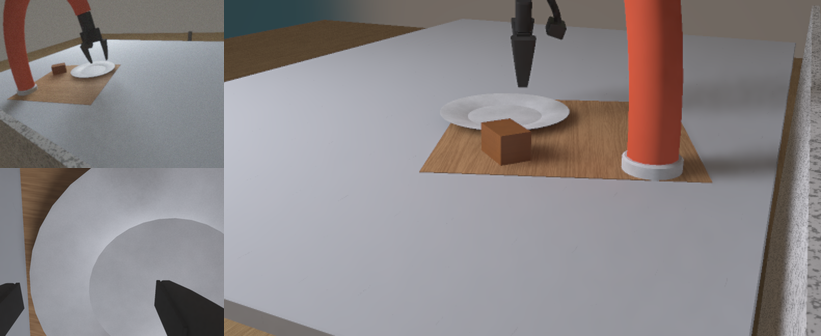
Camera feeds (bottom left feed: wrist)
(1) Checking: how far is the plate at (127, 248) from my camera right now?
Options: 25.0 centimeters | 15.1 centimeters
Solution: 15.1 centimeters
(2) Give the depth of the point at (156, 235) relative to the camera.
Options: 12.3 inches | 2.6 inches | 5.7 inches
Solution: 5.7 inches
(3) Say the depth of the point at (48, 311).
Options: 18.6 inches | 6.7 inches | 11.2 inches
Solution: 6.7 inches
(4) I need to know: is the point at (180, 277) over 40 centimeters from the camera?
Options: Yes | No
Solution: No
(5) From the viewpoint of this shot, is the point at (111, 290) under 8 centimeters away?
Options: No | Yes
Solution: No
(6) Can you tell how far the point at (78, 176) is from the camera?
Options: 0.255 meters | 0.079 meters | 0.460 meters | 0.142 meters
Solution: 0.142 meters
